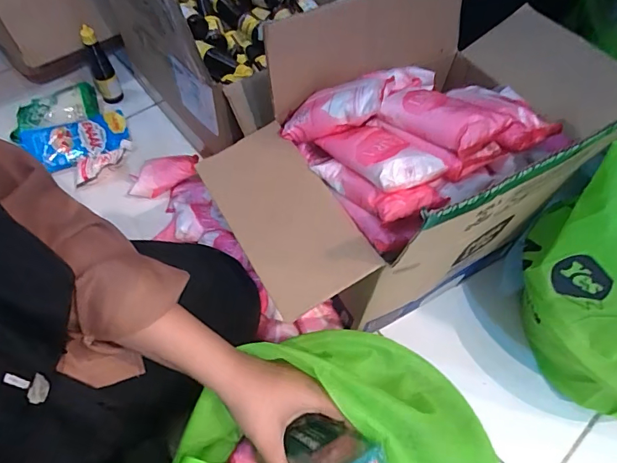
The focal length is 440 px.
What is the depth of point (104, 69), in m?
0.86
